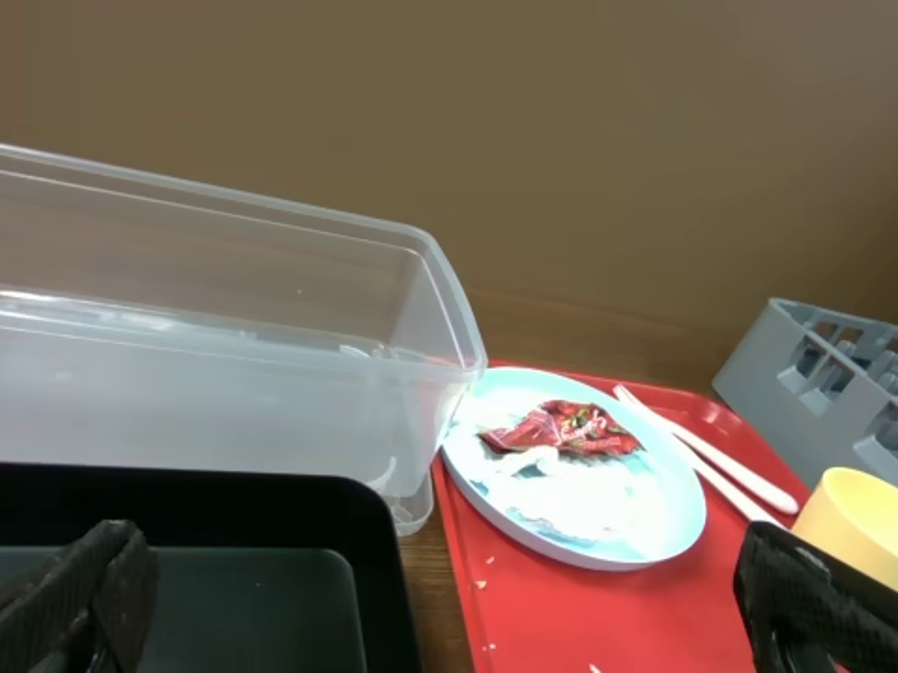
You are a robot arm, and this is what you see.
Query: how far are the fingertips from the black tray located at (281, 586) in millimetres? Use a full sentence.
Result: From the fingertips, the distance to the black tray located at (281, 586) comes to 214 mm.
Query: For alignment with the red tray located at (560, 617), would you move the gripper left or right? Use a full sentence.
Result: For alignment with the red tray located at (560, 617), the direction of travel is right.
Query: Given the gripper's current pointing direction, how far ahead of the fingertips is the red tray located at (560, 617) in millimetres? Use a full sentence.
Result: Depth-wise, along the approach, the red tray located at (560, 617) lies in front of the fingers by 144 mm.
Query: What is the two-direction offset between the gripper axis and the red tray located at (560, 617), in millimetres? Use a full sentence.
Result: The in-plane displacement from the gripper axis to the red tray located at (560, 617) amounts to 59 mm right and 191 mm down.
